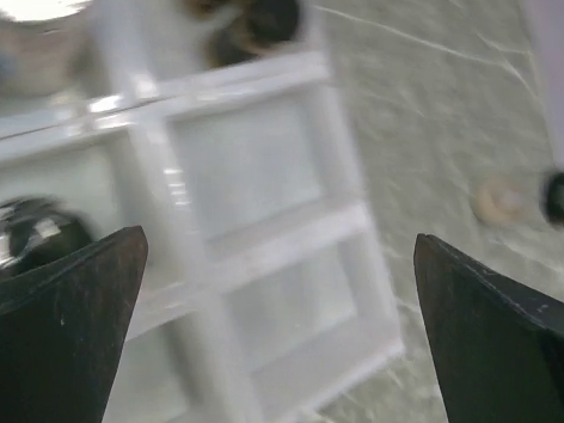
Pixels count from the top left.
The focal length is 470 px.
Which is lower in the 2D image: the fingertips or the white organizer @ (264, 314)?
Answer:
the white organizer @ (264, 314)
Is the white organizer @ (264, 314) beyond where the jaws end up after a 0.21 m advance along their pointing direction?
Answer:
no
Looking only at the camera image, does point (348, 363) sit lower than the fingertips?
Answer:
yes
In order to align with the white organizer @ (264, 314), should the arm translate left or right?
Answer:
left
